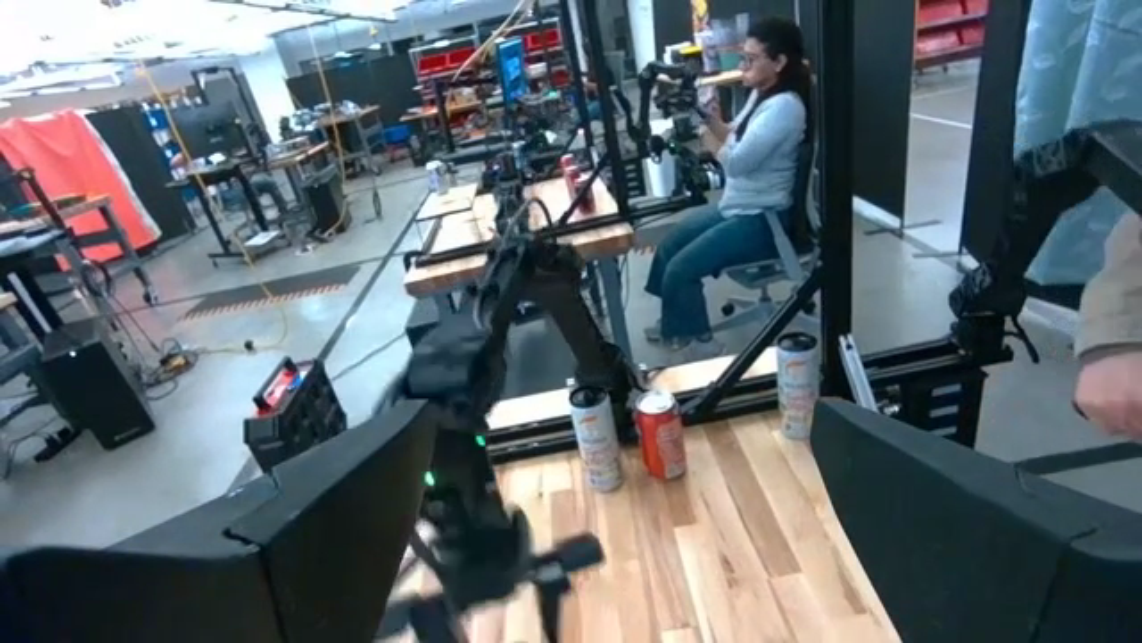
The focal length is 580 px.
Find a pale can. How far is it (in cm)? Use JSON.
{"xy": [593, 417], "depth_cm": 79.8}
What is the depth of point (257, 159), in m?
5.169
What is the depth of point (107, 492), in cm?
266.6
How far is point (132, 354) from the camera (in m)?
3.839
